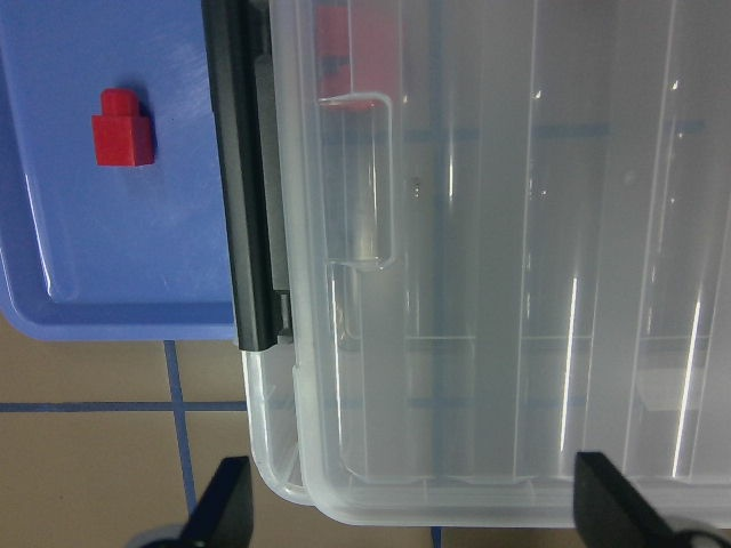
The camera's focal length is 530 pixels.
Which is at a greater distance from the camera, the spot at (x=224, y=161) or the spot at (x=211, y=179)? The spot at (x=211, y=179) is further.
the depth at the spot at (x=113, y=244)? 45.1 centimeters.
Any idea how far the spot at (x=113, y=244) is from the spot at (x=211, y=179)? approx 10.5 centimeters
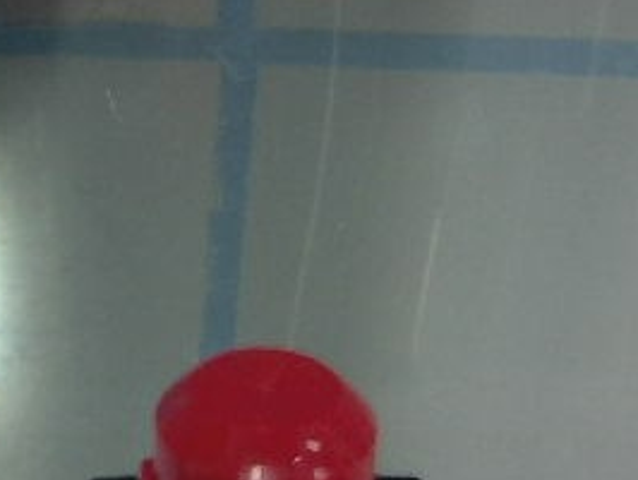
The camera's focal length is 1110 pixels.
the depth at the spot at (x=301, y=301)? 31.6 centimeters.
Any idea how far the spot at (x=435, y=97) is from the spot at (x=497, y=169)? approx 2.8 centimeters
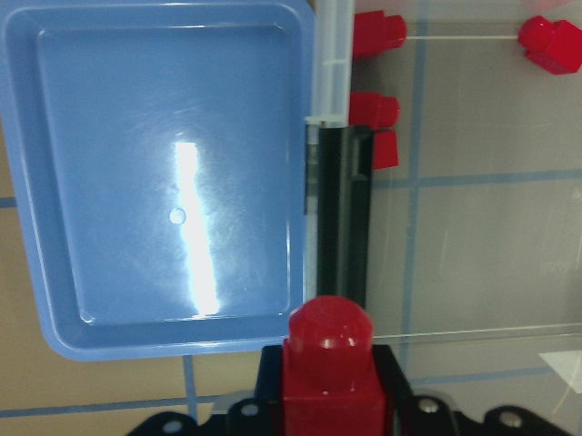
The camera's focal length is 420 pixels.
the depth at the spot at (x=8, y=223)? 39.7 centimeters.
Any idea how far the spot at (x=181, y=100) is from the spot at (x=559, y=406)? approx 56.0 centimeters
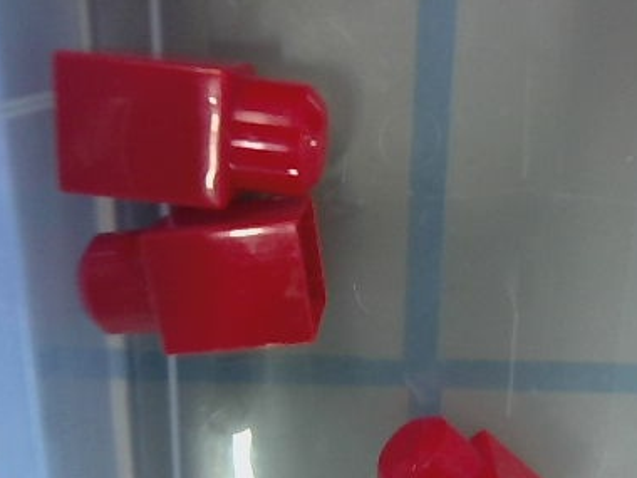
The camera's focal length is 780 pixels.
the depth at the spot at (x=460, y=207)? 21.3 centimeters.
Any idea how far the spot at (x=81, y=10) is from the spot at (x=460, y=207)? approx 10.8 centimeters
